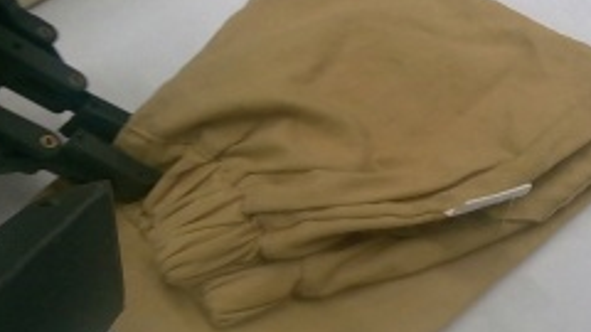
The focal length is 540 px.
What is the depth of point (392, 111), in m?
0.221
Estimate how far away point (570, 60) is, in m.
0.233
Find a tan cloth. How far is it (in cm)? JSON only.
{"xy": [377, 102], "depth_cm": 22.1}
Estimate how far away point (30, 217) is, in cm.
7.7
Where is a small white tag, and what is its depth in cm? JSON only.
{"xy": [520, 190], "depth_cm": 18.7}
